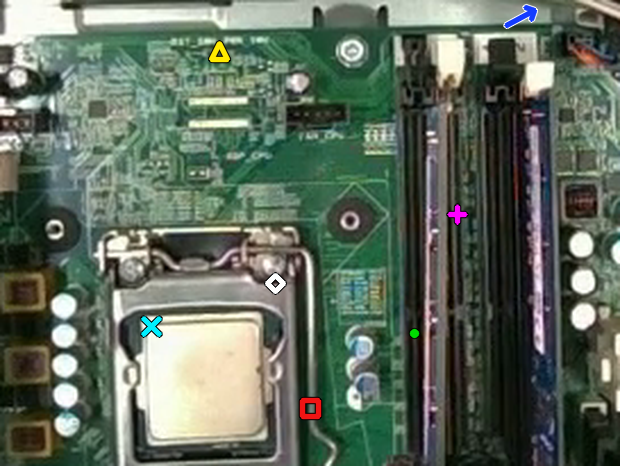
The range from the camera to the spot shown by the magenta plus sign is 22.6 cm.
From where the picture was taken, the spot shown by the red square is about 23.3 cm away.
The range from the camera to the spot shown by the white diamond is 23.1 cm.
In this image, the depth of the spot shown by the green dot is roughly 22.9 cm.
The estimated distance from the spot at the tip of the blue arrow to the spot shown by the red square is 11.8 cm.
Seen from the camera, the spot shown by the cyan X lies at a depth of 23.2 cm.
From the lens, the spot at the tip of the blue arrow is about 22.9 cm away.
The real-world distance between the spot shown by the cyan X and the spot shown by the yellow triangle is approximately 7.1 cm.
